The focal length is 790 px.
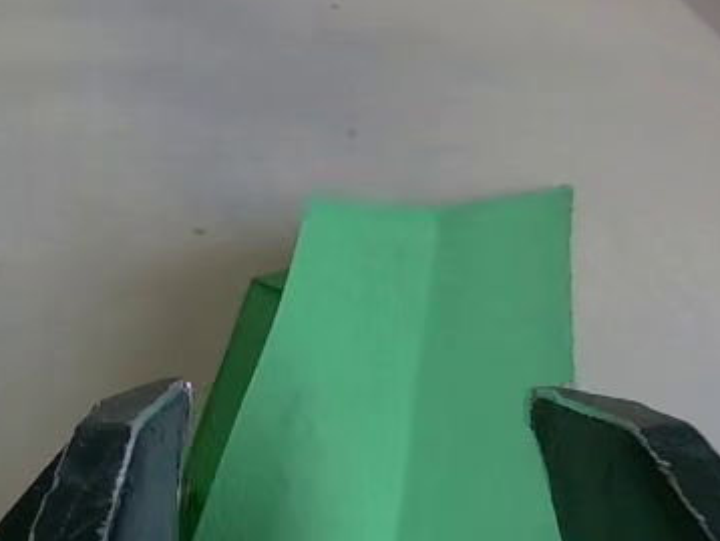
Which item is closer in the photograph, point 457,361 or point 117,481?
point 117,481

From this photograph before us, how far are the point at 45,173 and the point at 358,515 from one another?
0.10m

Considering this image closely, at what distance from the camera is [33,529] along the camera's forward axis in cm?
6.4

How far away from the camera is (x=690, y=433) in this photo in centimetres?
7.9

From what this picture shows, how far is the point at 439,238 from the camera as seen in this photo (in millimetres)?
186

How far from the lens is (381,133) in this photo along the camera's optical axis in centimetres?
20.9

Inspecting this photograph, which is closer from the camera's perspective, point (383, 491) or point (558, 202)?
point (383, 491)

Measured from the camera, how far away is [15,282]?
5.61 inches

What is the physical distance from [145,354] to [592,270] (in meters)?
0.11

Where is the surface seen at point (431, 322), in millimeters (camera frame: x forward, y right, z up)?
(168, 15, -11)

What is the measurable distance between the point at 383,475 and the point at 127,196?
3.13 inches

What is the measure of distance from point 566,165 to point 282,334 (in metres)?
0.12

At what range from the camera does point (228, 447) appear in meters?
0.12

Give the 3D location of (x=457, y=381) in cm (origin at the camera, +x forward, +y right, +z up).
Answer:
(16.0, 2.0, -2.3)

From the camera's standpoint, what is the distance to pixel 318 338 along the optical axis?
146 mm

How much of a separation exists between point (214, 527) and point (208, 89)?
0.12m

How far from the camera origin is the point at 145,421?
79mm

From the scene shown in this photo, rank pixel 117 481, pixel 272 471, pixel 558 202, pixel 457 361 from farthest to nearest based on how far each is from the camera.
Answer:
1. pixel 558 202
2. pixel 457 361
3. pixel 272 471
4. pixel 117 481

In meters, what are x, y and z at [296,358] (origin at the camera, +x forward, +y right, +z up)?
(0.140, -0.011, -0.016)

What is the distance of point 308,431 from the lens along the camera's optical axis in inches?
5.22

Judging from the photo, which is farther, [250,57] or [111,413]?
[250,57]

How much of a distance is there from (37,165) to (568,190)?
0.14 metres

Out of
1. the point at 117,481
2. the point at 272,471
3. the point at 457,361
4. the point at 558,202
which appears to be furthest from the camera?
the point at 558,202
